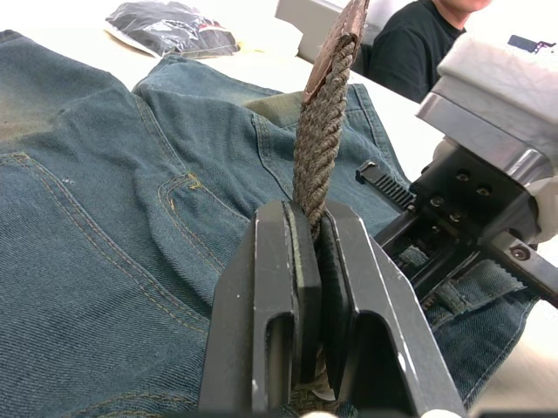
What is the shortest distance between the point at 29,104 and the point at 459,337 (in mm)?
351

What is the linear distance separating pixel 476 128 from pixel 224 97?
34.7 cm

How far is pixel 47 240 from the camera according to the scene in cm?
17.5

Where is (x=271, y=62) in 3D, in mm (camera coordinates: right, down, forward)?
(-12, -265, 626)

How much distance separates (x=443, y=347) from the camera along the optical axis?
0.620 ft

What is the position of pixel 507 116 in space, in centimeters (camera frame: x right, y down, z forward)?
(6.7, -2.6, 9.8)

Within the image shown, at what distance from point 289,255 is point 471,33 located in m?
0.093

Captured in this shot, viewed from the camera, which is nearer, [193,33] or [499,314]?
[499,314]

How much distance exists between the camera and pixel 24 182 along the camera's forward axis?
197mm

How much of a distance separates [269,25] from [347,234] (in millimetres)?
648

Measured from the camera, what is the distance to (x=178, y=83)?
1.264 feet

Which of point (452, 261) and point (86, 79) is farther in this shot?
point (86, 79)

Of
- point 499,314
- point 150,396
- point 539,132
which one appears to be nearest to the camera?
point 539,132

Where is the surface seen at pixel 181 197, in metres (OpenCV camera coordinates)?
(-0.064, -0.007, 0.228)

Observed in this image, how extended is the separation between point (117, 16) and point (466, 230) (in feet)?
1.800

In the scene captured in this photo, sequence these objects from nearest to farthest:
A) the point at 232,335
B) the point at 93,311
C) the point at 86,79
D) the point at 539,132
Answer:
1. the point at 232,335
2. the point at 539,132
3. the point at 93,311
4. the point at 86,79

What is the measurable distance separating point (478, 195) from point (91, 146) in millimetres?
244

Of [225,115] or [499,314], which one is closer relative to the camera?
[499,314]

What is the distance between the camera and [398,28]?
885 mm

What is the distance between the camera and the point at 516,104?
0.313ft

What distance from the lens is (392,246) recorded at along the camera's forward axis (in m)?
0.160

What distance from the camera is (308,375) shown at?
2.62 inches

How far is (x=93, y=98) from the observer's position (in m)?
0.278
